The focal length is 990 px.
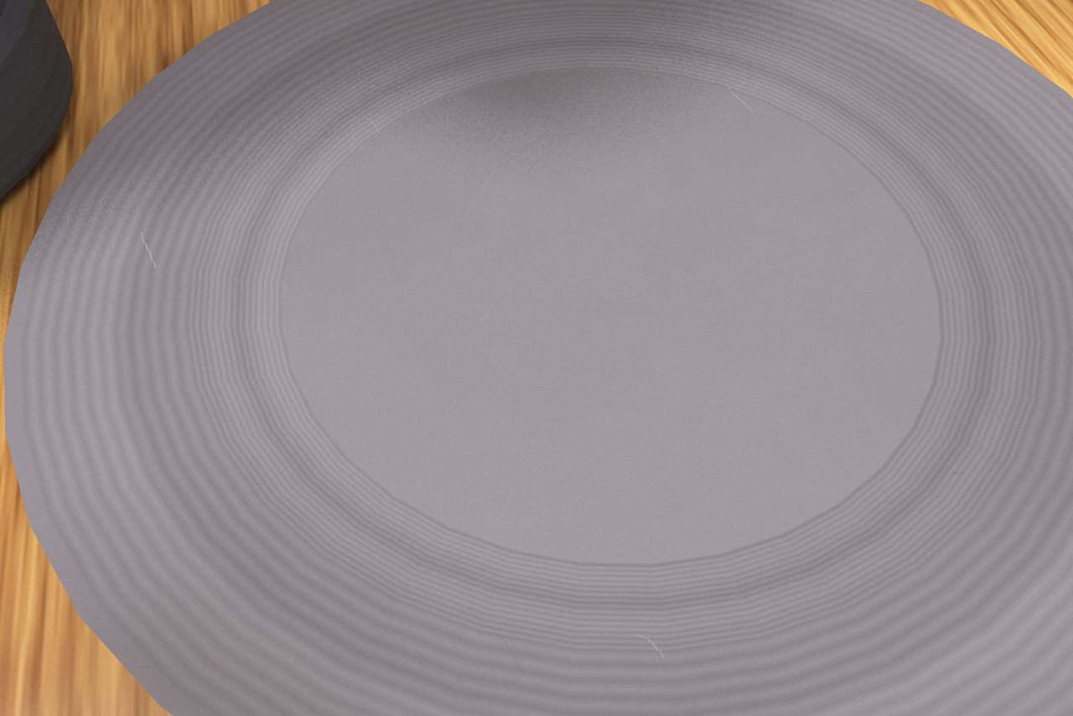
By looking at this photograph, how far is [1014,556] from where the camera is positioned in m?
0.181

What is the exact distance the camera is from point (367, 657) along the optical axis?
0.554ft

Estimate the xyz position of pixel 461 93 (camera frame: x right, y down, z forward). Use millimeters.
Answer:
(-21, -73, 273)

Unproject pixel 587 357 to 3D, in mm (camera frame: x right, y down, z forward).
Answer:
(11, 0, 217)

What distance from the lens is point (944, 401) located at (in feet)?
0.685

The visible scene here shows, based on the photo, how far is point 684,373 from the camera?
0.215 m

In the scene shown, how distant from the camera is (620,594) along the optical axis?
18.1 cm

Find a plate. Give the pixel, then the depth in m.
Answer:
[565, 365], 0.216 m

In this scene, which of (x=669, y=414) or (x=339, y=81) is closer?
(x=669, y=414)

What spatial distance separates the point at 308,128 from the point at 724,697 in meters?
0.174

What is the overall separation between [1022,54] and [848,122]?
71mm

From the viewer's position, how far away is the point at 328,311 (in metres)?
0.226

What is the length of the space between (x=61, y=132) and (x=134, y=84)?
0.025 meters

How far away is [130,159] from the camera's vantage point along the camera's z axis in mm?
243

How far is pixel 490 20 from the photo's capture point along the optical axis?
0.932ft

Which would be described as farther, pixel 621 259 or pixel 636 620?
pixel 621 259

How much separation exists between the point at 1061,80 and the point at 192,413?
0.251 m

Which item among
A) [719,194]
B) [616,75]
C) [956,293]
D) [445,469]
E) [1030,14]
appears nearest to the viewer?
[445,469]
